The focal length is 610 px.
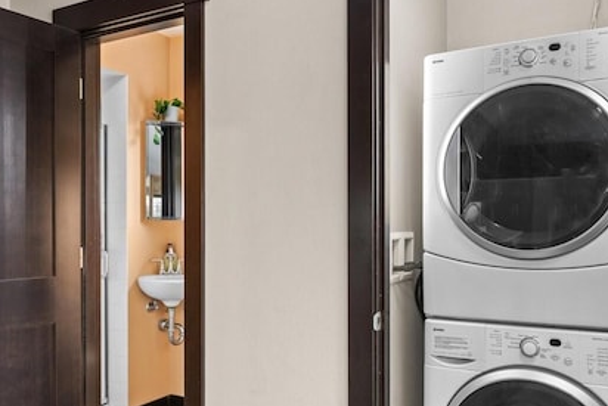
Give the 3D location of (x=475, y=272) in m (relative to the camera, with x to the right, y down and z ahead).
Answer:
(0.61, 0.25, 2.16)

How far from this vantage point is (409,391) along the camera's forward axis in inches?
99.3

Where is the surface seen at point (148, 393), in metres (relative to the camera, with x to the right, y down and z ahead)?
(-0.97, 1.18, 3.73)

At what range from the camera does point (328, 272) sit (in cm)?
200

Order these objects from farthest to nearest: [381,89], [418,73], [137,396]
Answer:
1. [137,396]
2. [418,73]
3. [381,89]

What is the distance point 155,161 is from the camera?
12.4 feet

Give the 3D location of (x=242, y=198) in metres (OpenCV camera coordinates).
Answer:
(-0.22, -0.01, 2.17)

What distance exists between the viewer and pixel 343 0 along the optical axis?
200 cm

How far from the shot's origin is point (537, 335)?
2032 millimetres

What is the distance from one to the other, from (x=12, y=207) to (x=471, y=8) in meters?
2.40

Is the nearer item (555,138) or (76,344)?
(555,138)

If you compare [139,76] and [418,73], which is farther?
[139,76]

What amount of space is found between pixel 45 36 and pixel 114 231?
4.62 ft

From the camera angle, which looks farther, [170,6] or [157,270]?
[157,270]

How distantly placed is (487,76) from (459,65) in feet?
0.37

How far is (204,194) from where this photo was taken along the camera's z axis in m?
2.25

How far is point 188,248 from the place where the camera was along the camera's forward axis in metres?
2.27

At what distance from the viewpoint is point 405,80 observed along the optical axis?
259cm

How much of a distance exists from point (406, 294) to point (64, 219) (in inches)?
57.1

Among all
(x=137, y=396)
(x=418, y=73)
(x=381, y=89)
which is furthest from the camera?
(x=137, y=396)

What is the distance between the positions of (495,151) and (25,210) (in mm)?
1783

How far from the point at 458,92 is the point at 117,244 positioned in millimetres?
2258

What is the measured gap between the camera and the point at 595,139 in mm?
2003
